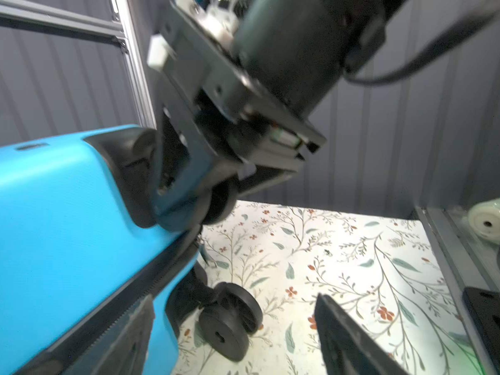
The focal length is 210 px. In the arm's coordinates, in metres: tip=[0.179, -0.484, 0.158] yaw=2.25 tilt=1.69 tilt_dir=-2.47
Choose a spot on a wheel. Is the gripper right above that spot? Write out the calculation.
Wheel: pixel (224, 333)
Spot straight below the gripper: below the image
Error right in the image ≈ -0.023 m
Error up in the image ≈ 0.080 m
Image right, in the arm's axes = (cos(yaw), sin(yaw)) = (cos(2.25), sin(2.25)) = (-0.628, 0.778)
Image up, in the arm's axes = (-sin(yaw), cos(yaw)) = (-0.778, -0.628)
Move = error right × image right + error up × image up = -0.023 × (-0.628, 0.778) + 0.080 × (-0.778, -0.628) = (-0.048, -0.068) m
Target = tip + move = (0.179, -0.484) + (-0.048, -0.068) = (0.131, -0.552) m
Distance to move = √((-0.048)² + (-0.068)²) = 0.083 m
Lined up (within 0.02 m)? 0.083 ≥ 0.02, so no
